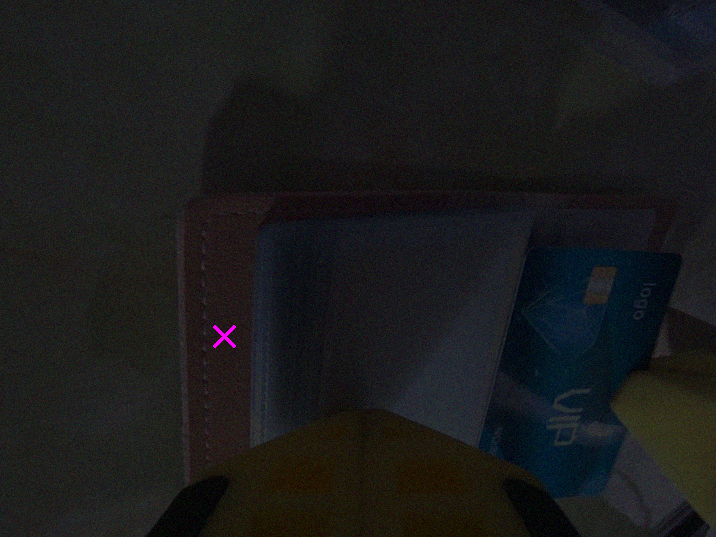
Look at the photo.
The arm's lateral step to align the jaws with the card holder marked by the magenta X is 1.0 inches to the left.
